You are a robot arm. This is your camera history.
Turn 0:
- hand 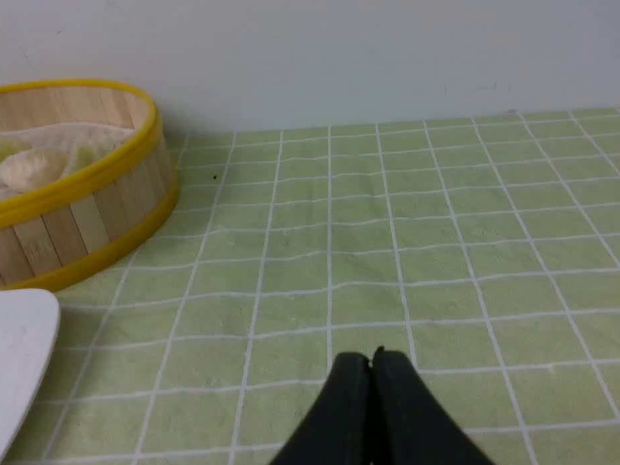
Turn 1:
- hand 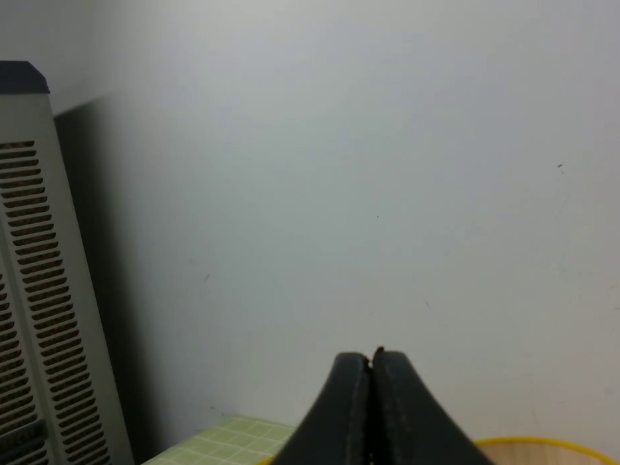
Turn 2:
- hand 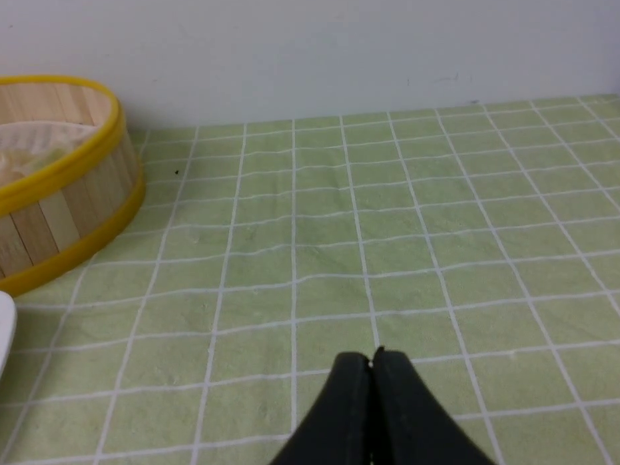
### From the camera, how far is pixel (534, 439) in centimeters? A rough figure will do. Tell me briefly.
About 27 cm.

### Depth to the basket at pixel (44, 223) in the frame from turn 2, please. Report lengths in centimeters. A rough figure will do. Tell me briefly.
41 cm or so.

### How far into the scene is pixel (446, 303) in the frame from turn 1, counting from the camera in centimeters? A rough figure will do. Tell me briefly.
I'd say 80 cm.

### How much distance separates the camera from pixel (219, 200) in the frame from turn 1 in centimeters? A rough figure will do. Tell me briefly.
I'd estimate 107 cm.

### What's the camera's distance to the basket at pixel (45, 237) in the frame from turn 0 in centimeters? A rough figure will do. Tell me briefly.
Depth: 41 cm.

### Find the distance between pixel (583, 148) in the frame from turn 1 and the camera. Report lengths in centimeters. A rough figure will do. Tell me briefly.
Its depth is about 63 cm.

